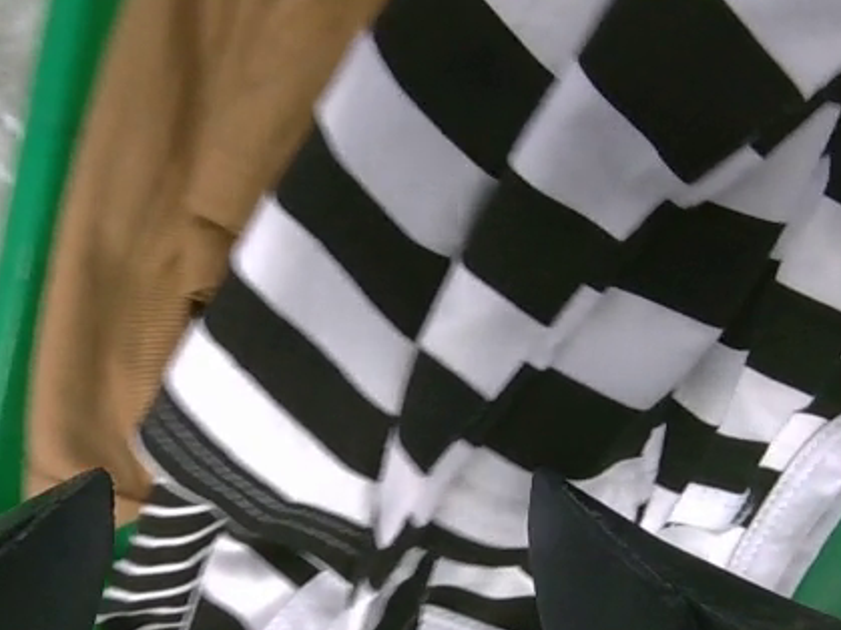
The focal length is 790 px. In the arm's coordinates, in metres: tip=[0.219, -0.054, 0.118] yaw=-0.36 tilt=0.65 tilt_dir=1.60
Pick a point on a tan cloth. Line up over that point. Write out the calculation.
Tan cloth: at (241, 13)
Where the gripper would land: (364, 437)
Offset right in the image ≈ -0.043 m
Offset up in the image ≈ 0.097 m
Image right, in the arm's axes = (cos(yaw), sin(yaw)) = (cos(-0.36), sin(-0.36)) = (0.936, -0.352)
Image up, in the arm's axes = (-sin(yaw), cos(yaw)) = (0.352, 0.936)
Move = offset right × image right + offset up × image up = -0.043 × (0.936, -0.352) + 0.097 × (0.352, 0.936) = (-0.006, 0.106) m
Target = tip + move = (0.219, -0.054) + (-0.006, 0.106) = (0.213, 0.052) m
Distance to move = √((-0.006)² + 0.106²) = 0.106 m
Lined up already (within 0.02 m)? 0.106 ≥ 0.02, so no
